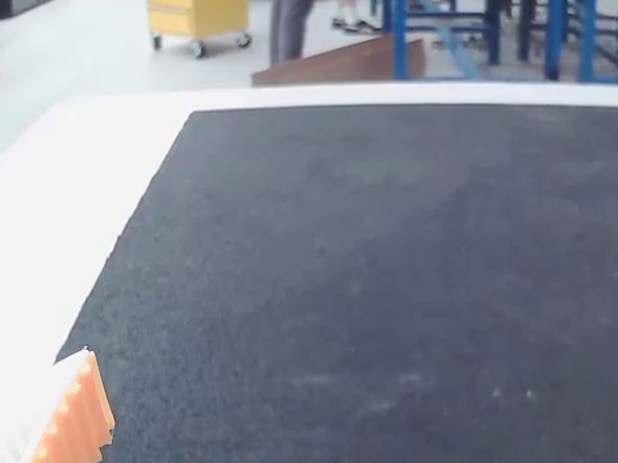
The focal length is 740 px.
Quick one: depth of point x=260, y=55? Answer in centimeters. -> 490.4 centimeters
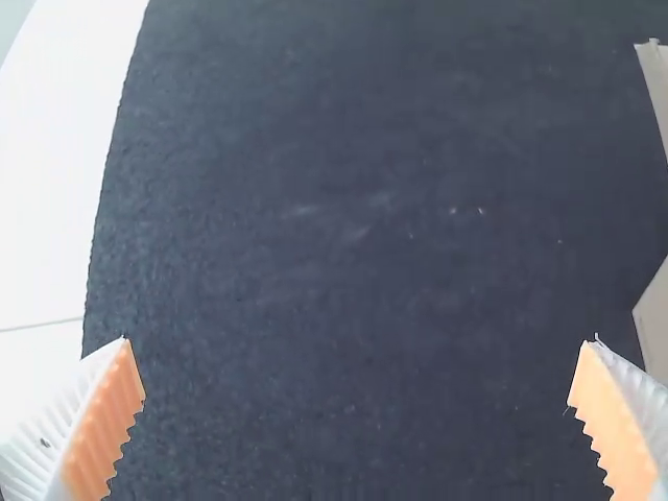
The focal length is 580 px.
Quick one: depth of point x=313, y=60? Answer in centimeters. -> 50.5 centimeters
